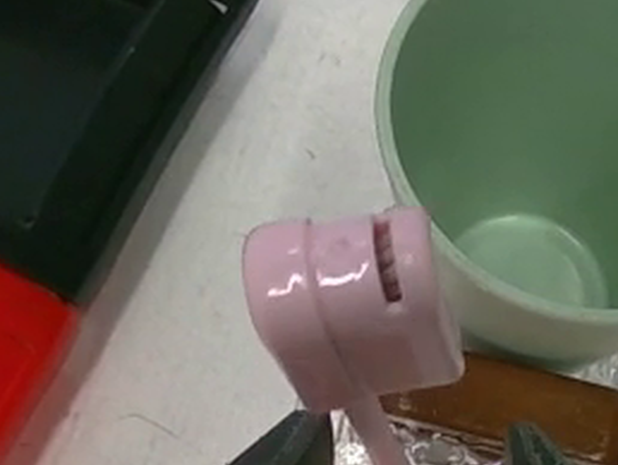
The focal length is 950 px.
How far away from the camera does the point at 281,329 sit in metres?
0.107

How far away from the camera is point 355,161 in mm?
328

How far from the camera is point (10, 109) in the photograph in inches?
13.62

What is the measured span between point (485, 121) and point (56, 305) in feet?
0.440

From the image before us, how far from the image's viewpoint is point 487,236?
0.308m

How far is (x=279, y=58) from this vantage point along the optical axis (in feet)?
1.131

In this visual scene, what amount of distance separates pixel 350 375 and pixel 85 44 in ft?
0.877

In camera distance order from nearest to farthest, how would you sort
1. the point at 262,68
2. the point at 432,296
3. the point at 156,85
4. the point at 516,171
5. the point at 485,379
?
the point at 432,296, the point at 485,379, the point at 516,171, the point at 156,85, the point at 262,68

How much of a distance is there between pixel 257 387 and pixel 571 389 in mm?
122

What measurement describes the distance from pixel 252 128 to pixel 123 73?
0.054 m

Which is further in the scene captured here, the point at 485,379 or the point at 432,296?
the point at 485,379

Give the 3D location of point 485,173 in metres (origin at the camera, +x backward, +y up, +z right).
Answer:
(-0.279, 0.017, 0.053)

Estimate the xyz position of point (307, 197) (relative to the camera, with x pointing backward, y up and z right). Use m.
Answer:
(-0.325, 0.011, 0.000)

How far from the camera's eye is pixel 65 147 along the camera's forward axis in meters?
0.289

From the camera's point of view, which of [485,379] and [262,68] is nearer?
[485,379]

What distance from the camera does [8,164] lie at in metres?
0.338

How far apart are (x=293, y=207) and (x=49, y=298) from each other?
8.5 cm

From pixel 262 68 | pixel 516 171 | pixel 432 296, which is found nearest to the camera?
pixel 432 296

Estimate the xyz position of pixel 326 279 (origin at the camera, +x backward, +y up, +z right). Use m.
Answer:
(-0.106, -0.005, 0.002)

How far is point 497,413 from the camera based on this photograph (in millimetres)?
209

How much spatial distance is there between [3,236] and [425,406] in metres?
0.131

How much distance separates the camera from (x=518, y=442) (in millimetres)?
126
